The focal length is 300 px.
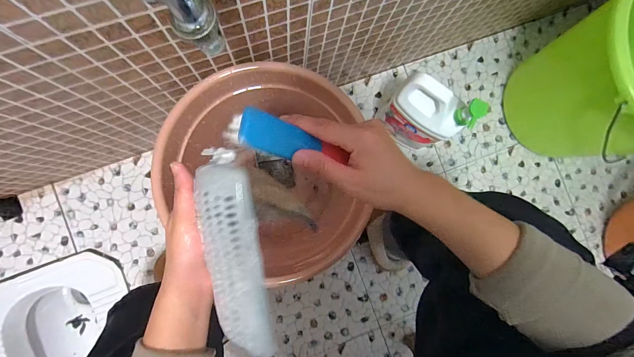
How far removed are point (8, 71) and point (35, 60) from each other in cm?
3.1

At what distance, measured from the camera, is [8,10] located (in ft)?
0.846

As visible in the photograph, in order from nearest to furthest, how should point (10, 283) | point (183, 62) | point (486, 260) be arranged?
point (486, 260) < point (183, 62) < point (10, 283)

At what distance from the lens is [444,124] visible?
1.938 feet

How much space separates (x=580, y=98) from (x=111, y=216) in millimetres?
1049

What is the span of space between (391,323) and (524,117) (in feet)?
2.092

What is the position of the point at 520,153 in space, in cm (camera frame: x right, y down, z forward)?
(56.3, -6.9, 83.7)

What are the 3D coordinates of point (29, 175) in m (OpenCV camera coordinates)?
(-0.589, -0.006, 0.619)

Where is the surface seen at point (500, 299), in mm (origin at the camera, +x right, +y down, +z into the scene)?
(165, 109, 271)

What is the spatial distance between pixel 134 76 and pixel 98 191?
0.442 m

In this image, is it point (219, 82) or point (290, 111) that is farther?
point (290, 111)

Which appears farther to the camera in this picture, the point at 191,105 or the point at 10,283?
the point at 10,283

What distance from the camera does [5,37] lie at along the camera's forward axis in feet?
0.919

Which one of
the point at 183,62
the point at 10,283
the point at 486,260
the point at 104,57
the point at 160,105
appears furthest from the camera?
the point at 10,283

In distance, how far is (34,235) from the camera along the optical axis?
708 millimetres

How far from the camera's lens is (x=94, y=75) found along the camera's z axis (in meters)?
0.381

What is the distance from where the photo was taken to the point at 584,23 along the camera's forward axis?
1.848ft

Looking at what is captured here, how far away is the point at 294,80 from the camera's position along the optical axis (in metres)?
0.485

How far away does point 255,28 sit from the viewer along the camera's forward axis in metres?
0.406

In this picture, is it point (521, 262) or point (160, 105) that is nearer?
point (521, 262)

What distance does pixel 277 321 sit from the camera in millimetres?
731

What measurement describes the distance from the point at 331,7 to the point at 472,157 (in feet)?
1.930

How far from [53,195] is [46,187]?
24mm
